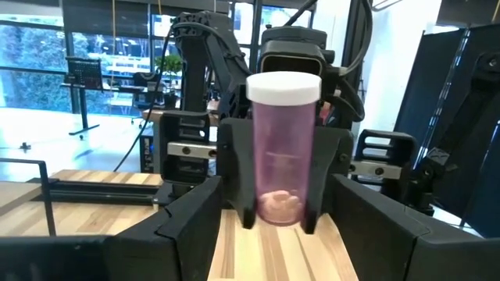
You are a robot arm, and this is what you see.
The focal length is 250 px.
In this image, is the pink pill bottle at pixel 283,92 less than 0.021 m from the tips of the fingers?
no
